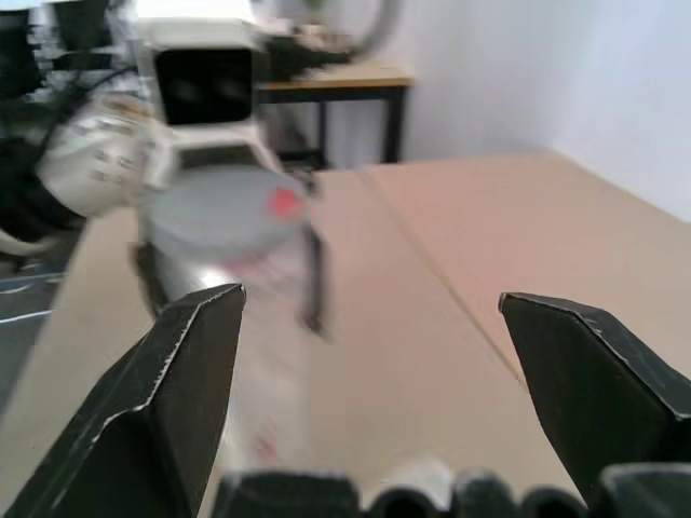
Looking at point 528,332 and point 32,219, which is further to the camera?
point 32,219

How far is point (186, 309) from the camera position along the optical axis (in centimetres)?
7.6

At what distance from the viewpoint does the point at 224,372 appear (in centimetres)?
8.5

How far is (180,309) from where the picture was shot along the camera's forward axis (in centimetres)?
7.6

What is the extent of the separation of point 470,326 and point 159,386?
388mm

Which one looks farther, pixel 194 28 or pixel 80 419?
pixel 194 28

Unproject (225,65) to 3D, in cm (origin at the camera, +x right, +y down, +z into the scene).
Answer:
(-4.4, -7.4, 16.2)

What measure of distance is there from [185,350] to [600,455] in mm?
69

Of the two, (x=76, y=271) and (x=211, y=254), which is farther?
(x=76, y=271)

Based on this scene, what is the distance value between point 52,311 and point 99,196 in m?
0.21

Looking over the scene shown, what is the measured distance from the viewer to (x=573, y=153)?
2.566 ft

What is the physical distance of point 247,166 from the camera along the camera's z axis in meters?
0.18

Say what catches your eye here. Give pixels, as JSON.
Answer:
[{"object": "jar", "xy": [232, 232]}]

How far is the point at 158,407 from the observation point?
0.06 meters

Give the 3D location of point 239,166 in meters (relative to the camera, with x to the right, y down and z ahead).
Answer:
(-0.043, -0.040, 0.184)

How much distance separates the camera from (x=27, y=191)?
0.24 metres

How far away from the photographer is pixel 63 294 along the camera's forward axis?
0.42 metres
